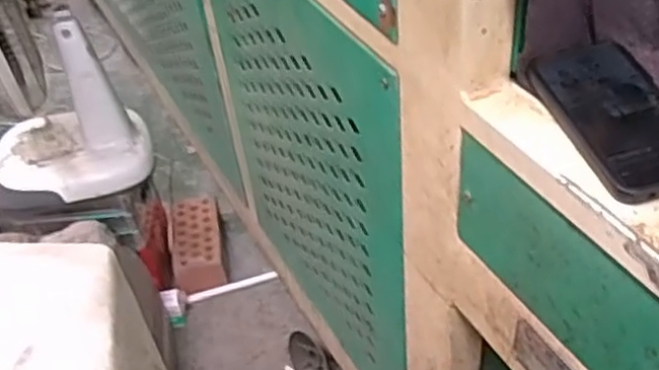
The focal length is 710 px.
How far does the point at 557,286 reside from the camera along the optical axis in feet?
1.755

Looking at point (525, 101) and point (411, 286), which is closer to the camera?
point (525, 101)

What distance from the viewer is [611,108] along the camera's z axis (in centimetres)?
50.7

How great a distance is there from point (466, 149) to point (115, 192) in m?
0.964

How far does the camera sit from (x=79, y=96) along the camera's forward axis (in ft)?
4.441

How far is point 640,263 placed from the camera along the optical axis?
43.2 centimetres

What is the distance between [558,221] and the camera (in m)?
0.504

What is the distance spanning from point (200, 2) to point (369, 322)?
0.617m

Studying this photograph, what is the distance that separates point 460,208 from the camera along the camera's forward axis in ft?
2.074

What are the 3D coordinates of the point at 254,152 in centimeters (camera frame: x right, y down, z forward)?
(-12.3, -5.3, 126.3)

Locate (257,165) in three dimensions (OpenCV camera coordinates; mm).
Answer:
(-122, -31, 1279)

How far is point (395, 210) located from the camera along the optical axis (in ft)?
2.574

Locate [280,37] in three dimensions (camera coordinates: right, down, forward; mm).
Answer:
(-57, -183, 924)

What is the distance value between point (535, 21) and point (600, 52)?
3.07 inches

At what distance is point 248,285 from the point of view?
5.384 ft

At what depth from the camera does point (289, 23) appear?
0.870 m

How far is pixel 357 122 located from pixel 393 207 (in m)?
0.101

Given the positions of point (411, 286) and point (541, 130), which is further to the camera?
point (411, 286)

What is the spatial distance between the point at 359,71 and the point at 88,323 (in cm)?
68.4

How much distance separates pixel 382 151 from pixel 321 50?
13.3 centimetres
